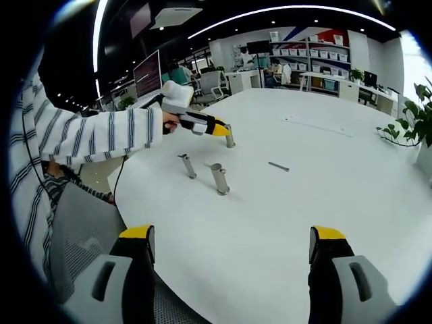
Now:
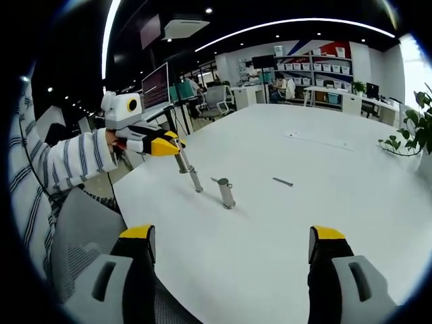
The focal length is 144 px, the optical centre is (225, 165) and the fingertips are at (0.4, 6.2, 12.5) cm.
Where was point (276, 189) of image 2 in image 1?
[271, 174]
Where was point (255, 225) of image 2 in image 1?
[250, 212]
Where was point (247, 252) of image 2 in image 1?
[243, 241]
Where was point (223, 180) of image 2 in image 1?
[215, 165]
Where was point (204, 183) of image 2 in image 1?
[197, 169]
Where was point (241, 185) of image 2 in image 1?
[236, 171]
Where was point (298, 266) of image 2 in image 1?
[296, 257]
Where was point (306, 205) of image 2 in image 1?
[302, 191]
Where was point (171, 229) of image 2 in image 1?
[166, 219]
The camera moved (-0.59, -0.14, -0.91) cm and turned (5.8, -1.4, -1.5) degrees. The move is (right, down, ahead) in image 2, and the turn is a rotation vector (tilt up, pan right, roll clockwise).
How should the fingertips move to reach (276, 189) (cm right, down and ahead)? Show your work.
Same point in image 1: (271, 174)
Lens distortion: small
With the camera's turn undone = (271, 174) rotated by (-5.8, 1.4, 1.5) degrees = (275, 190)
Disparity in x = 275 − 276 = -1 px, too small to triangulate
Estimated depth ≈ 29.6 cm
Right of the camera ≈ 11.1 cm
Down from the camera ≈ 5.2 cm
From the fingertips = (right, down, depth) − fingertips = (11.1, 5.2, 29.6) − (0.4, 6.2, 12.5) = (10.7, -1.0, 17.1) cm
If I closed now, would that point be between the fingertips? no
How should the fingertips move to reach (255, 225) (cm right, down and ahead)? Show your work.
Same point in image 1: (250, 212)
Lens distortion: small
With the camera's turn undone = (250, 212) rotated by (-5.8, 1.4, 1.5) degrees = (253, 230)
Disparity in y = 230 − 225 = 5 px, too small to triangulate
Estimated depth ≈ 23.3 cm
Right of the camera ≈ 5.3 cm
Down from the camera ≈ 10.7 cm
From the fingertips = (right, down, depth) − fingertips = (5.3, 10.7, 23.3) − (0.4, 6.2, 12.5) = (4.9, 4.5, 10.8) cm
If I closed now, would that point be between the fingertips? no
